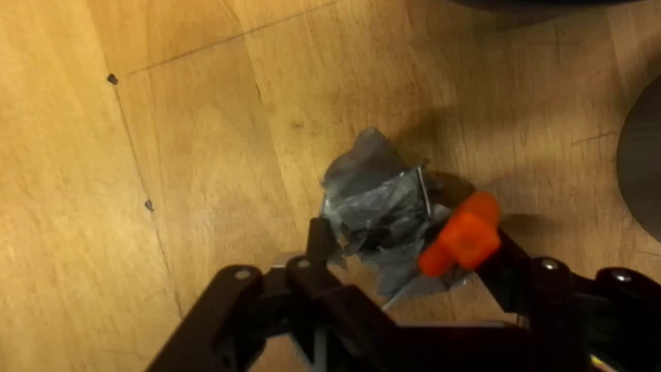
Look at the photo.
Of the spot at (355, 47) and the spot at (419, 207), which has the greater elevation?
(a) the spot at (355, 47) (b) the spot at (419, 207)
b
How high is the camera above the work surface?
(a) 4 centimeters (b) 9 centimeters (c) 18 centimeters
c
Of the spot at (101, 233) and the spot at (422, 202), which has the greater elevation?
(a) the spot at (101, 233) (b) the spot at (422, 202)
b
